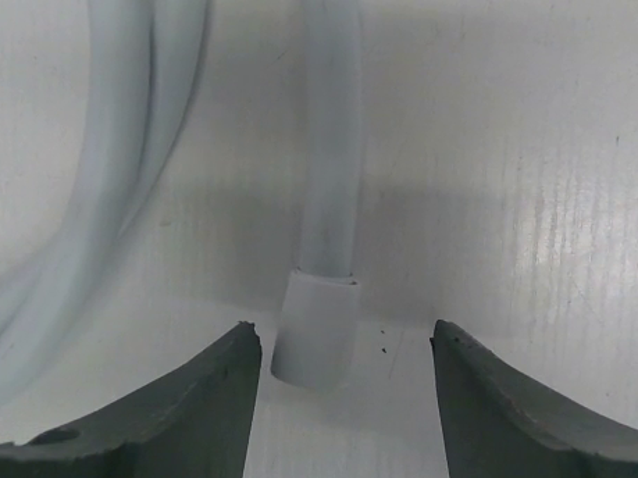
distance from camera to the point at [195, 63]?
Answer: 0.159 m.
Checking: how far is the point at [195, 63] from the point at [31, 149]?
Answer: 0.058 m.
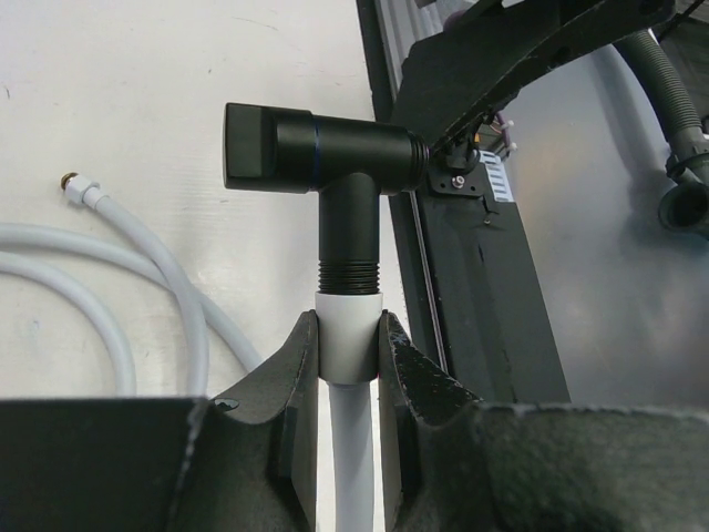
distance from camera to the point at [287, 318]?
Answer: 0.378 m.
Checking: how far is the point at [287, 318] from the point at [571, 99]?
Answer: 0.563 m.
